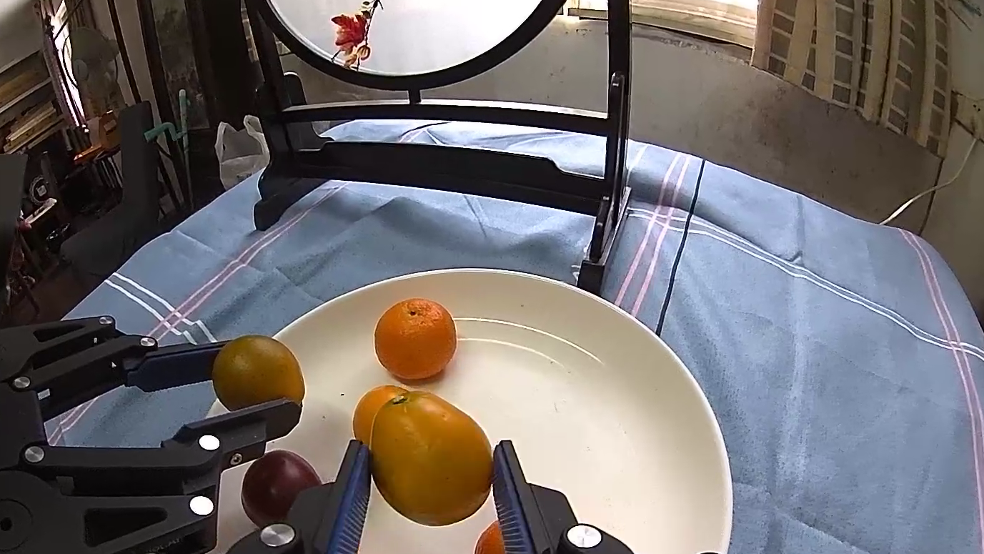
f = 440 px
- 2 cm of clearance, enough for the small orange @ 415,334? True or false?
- False.
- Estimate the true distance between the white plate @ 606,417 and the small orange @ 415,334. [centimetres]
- Just about 10.9 cm.
